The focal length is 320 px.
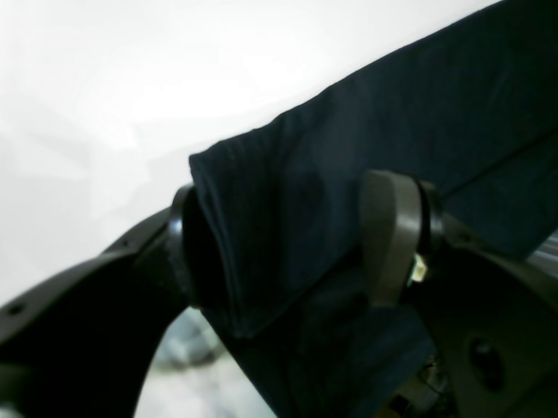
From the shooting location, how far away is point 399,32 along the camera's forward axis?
0.575ft

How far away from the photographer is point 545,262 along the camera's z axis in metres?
0.33

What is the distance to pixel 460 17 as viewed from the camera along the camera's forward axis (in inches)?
7.36

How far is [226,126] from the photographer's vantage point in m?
0.15

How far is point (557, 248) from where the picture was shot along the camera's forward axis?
329mm

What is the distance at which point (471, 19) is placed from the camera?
0.19 m

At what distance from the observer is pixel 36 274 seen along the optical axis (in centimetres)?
13.0
